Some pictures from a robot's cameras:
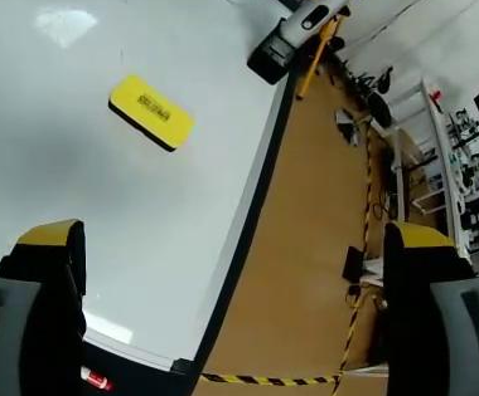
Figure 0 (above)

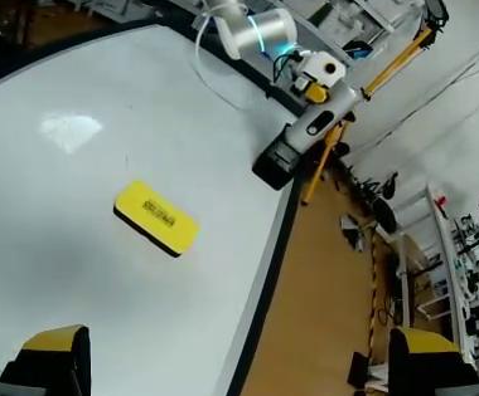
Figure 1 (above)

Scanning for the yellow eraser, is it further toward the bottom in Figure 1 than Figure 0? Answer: yes
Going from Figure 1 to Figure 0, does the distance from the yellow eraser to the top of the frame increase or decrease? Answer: decrease
